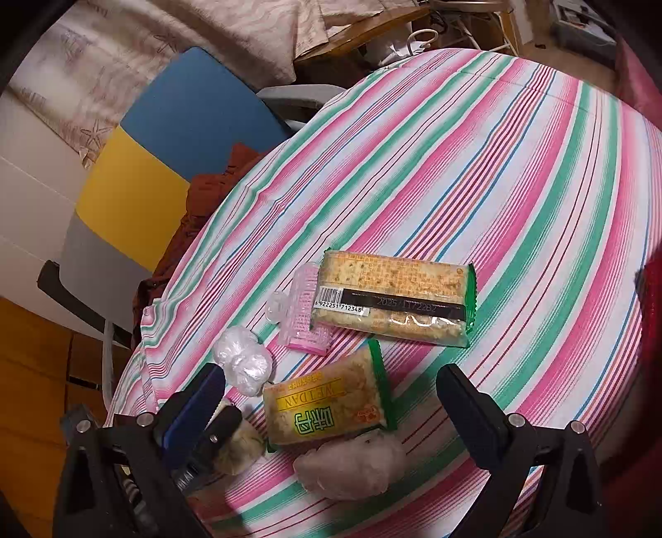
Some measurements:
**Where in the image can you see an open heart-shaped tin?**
I don't see the open heart-shaped tin anywhere in the frame.

**In this photo, does the snack packets at pixel (327, 410) lie less than 90 mm from the point the shot was taken from?**
No

